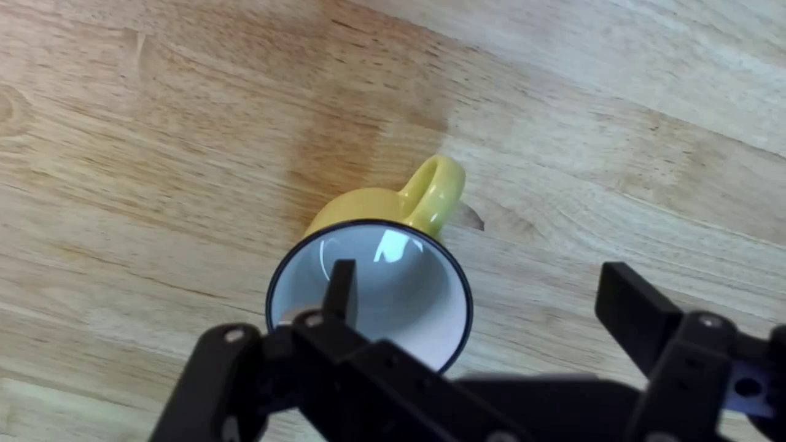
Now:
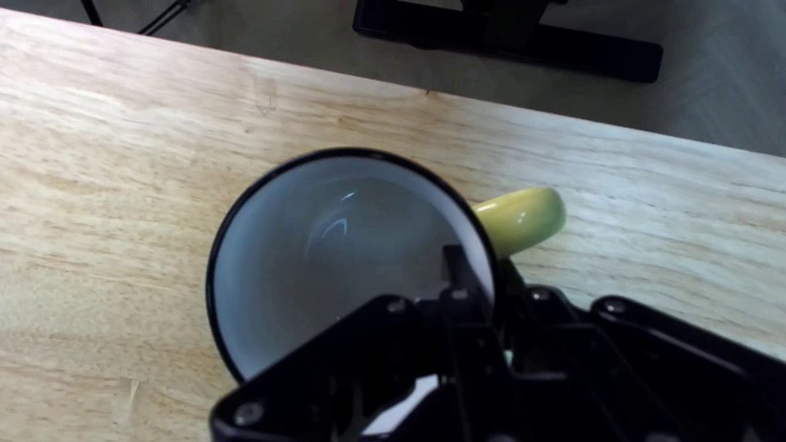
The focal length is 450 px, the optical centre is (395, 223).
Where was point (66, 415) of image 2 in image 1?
[67, 64]
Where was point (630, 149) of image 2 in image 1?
out of view
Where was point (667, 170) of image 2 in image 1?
out of view
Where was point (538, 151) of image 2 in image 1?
out of view
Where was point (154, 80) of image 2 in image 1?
out of view
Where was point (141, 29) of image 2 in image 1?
out of view
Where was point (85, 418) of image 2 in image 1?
[89, 70]
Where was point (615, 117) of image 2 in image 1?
out of view
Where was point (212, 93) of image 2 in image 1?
out of view
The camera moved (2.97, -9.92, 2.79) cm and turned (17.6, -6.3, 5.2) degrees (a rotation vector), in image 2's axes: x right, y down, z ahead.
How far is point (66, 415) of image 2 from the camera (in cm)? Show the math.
Same point in image 1: (67, 64)
Lens distortion: small
Corrected for the turn = (67, 64) rotated by (-17.6, 6.3, -5.2) degrees = (145, 238)
Disparity in y = 238 - 415 = -177 px
Pixels from centre = 238 - 223 = 15 px
Depth = (focal length * move down - pixels from centre * move ahead) / disparity = (450 * (-9.92) - 15 * 2.79) / (-177) = (-4464 - 41.85) / (-177) = -4505.85 / (-177) = 25.5 cm
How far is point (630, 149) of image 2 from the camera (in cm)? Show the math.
Same point in image 1: out of view, so can't triangulate
Depth by eye ~ 23.4 cm
